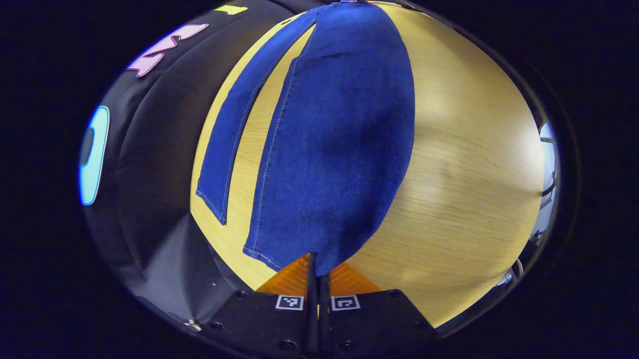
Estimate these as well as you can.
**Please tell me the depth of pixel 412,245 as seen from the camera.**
10.6 centimetres

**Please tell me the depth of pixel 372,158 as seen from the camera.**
13.1 centimetres

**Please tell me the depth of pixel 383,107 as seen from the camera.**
12.4 centimetres

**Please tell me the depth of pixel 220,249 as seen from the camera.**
27.6 centimetres

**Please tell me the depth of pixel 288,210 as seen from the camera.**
17.3 centimetres

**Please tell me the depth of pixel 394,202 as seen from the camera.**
11.9 centimetres

